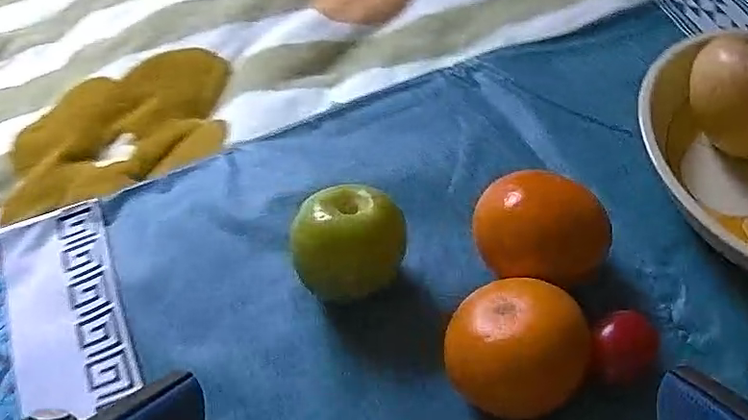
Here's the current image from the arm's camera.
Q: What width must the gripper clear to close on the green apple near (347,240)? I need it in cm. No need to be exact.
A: Around 5 centimetres
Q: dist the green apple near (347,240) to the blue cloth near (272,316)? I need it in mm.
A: Around 57 millimetres
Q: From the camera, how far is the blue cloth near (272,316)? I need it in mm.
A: Around 322 millimetres
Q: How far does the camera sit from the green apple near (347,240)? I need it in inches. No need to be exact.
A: Around 12 inches
